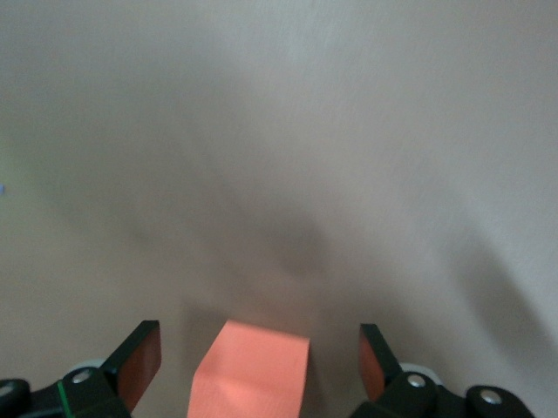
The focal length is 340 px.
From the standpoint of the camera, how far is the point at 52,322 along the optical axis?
25.6 cm

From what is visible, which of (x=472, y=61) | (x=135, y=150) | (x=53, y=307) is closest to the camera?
(x=472, y=61)

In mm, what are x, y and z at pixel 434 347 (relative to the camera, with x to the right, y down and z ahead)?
(101, 88, 221)

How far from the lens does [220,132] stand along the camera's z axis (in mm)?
223

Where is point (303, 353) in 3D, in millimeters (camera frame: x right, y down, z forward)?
(14, 91, 218)

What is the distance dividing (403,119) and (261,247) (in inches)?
4.79

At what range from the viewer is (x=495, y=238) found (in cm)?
20.8

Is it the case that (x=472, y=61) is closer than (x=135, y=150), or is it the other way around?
(x=472, y=61)

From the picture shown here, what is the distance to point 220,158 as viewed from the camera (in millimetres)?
225

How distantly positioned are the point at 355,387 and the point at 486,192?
6.11 inches

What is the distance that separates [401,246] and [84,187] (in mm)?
223

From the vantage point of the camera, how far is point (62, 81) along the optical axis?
23.4 cm

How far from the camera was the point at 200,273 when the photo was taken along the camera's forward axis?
236mm

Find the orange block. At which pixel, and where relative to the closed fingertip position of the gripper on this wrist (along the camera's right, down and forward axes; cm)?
(252, 372), offset (-0.6, 2.7, 2.4)

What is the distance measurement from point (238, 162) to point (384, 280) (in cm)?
12.4

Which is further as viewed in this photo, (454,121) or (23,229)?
(23,229)

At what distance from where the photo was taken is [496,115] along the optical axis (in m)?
0.20

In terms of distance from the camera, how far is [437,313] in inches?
8.58
